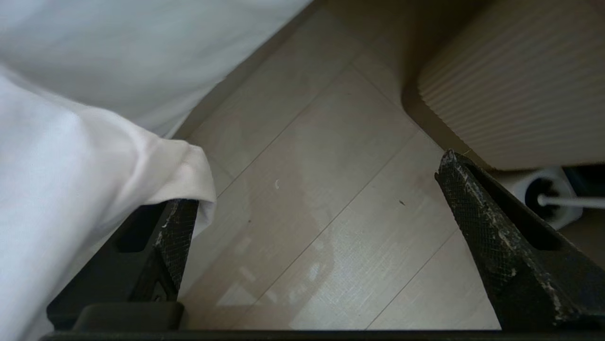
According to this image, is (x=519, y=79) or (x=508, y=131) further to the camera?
(x=508, y=131)

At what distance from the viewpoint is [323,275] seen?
27.81 inches

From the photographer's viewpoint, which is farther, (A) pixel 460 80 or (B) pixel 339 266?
(B) pixel 339 266

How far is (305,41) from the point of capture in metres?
0.719

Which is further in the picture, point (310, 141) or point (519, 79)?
point (310, 141)

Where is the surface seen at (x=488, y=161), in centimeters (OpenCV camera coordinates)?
(39.1, -2.1, 63.9)

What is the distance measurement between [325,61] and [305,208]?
0.348 m

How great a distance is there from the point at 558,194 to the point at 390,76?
43.8 centimetres

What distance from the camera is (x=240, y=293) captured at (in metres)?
0.689

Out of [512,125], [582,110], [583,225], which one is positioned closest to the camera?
[582,110]

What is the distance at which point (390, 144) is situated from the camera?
0.738 meters

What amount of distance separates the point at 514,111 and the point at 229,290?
651 millimetres

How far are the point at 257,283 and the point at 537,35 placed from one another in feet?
2.153

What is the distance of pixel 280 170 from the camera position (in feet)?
2.327

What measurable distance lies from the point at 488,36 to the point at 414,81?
11.24 inches

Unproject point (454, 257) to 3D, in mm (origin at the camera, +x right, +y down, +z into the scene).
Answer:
(368, 210, 740)

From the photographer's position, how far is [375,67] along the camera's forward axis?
0.741 meters

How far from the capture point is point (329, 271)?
0.708 meters

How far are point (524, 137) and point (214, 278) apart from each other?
0.666 meters

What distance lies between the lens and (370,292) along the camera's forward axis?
0.714 meters

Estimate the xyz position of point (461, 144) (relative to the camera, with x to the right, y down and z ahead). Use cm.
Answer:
(34.7, -6.0, 67.0)

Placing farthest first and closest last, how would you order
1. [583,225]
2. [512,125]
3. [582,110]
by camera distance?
1. [583,225]
2. [512,125]
3. [582,110]

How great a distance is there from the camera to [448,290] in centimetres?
73.5
